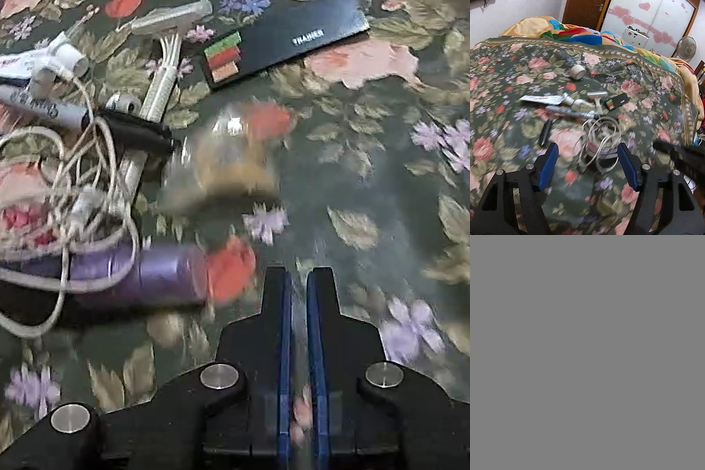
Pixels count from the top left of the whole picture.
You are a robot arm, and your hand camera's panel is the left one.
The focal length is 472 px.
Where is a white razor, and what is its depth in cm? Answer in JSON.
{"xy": [166, 37], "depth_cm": 21.7}
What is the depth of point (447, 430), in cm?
6.2
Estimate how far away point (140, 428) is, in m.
0.06
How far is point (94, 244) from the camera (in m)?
0.16
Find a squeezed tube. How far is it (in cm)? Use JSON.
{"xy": [21, 60], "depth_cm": 23.3}
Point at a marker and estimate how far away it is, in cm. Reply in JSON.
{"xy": [44, 110], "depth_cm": 20.0}
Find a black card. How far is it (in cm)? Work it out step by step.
Pixel: (288, 41)
Edges: (202, 65), (358, 5)
Size in the image = sqrt((358 - 202)^2 + (65 - 5)^2) = 167 px
Real size: about 7.5 cm
Distance from the camera = focal length * real size / size in the image = 472 * 7.5 / 167 = 21.2 cm
